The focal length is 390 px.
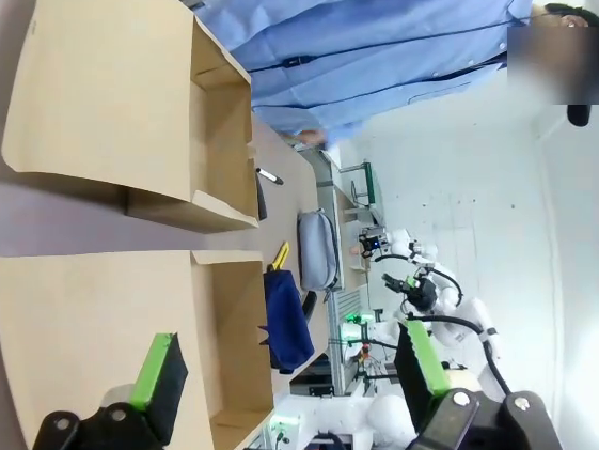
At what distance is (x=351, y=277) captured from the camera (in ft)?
7.583

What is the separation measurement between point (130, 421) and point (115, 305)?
0.725ft

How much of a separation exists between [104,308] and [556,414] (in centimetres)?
389.1

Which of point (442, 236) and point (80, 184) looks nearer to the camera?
point (80, 184)

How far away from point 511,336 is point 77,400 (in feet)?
11.616

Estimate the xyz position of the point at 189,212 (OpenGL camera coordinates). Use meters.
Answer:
(-0.119, 0.014, -0.410)

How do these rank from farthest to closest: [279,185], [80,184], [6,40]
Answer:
[279,185] > [80,184] > [6,40]

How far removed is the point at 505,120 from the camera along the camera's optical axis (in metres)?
3.126

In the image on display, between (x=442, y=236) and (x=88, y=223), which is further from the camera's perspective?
(x=442, y=236)

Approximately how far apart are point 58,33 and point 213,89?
1.121 ft

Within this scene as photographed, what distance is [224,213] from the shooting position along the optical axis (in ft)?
1.427

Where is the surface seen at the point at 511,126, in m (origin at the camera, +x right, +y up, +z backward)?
(1.981, 0.914, -3.159)

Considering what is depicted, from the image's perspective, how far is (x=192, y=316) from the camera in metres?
0.356

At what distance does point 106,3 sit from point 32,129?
0.145m

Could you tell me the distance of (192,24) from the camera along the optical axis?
397 millimetres

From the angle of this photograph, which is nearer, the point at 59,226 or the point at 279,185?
the point at 59,226

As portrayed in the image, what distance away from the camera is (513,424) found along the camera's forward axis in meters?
0.078

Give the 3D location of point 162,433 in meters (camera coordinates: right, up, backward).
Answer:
(-0.041, -0.063, -0.100)

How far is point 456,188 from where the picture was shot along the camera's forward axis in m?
3.258

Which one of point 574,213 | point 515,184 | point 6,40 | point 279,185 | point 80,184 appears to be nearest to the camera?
point 6,40

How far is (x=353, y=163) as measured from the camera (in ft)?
7.474

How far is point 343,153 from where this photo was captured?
2.216m

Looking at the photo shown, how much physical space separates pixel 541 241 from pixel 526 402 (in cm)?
360.4
